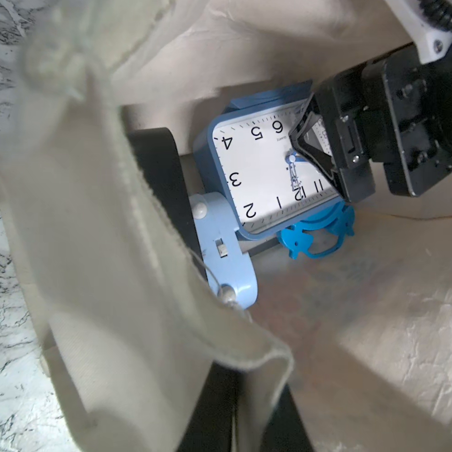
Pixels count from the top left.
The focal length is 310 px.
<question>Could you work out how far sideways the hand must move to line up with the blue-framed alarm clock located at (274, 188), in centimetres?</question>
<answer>2.9cm to the right</answer>
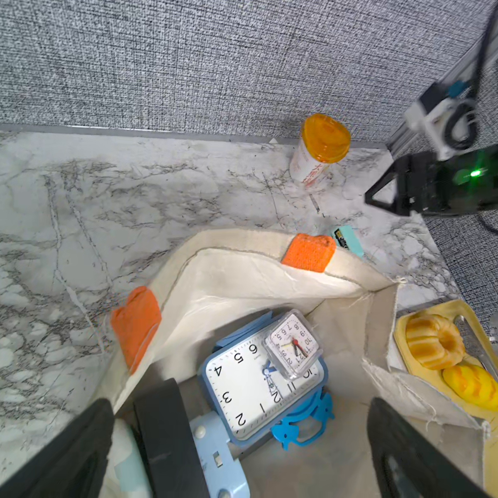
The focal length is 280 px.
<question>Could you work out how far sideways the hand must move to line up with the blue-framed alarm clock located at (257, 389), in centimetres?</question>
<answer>2.7cm to the right</answer>
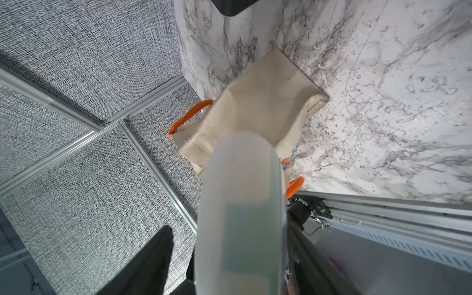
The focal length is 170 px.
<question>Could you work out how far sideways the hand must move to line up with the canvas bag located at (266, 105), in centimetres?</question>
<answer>6.3cm to the right</answer>
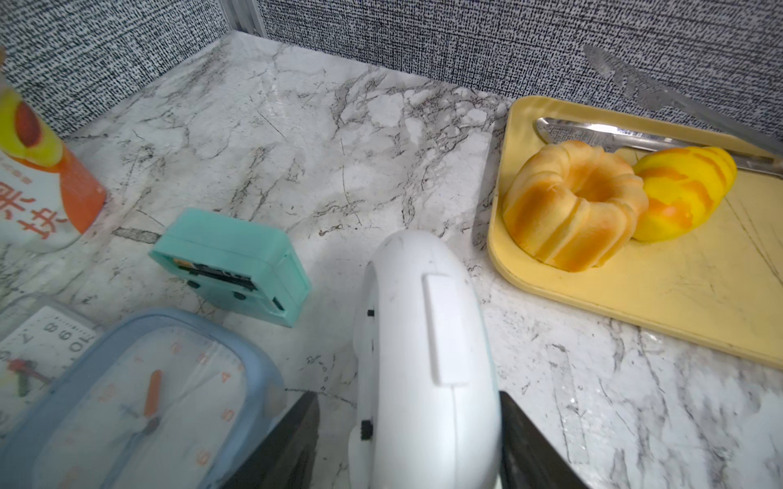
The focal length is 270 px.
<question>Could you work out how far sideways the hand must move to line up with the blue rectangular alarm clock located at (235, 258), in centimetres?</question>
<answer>7.7cm to the left</answer>
